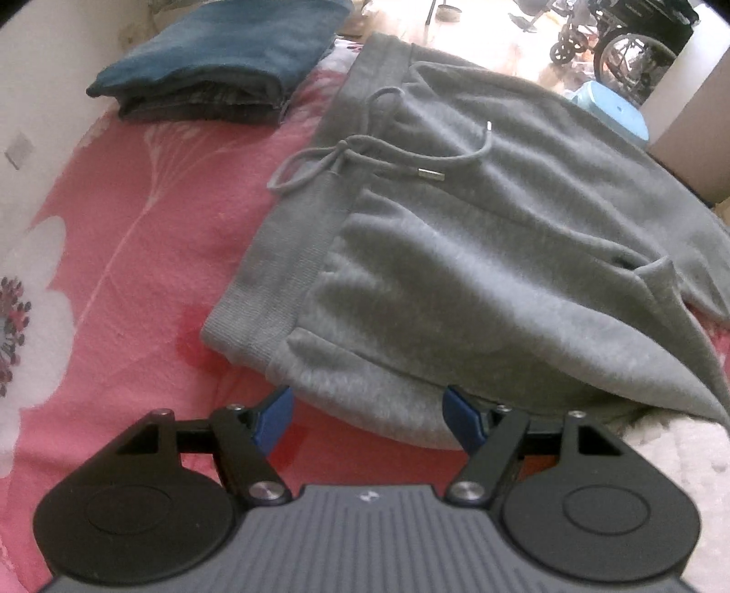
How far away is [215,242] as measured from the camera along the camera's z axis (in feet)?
0.685

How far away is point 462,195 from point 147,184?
242mm

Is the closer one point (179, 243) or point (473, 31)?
point (179, 243)

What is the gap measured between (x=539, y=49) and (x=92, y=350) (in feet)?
6.770

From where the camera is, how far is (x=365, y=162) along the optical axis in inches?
8.61

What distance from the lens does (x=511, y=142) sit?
0.809 feet

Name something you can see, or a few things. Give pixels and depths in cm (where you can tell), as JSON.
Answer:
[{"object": "pink floral bedspread", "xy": [137, 256], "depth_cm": 20.0}, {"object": "wheelchair", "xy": [630, 46]}, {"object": "tied drawstring", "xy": [361, 155], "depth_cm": 21.8}, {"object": "light blue stool", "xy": [612, 114], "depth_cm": 69.3}]

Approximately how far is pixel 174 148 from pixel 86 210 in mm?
95

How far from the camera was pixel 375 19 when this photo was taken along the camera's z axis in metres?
1.162

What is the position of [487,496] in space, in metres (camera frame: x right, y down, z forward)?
(0.024, 0.036, 0.057)

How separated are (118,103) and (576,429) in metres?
0.457

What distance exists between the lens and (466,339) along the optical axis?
195 millimetres

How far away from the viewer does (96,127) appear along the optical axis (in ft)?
0.806

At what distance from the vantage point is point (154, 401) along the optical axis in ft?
0.570

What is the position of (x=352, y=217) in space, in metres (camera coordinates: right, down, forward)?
(-0.008, -0.061, 0.212)

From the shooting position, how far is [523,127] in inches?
9.95

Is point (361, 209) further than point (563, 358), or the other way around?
point (361, 209)

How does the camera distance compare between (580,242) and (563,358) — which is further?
(580,242)
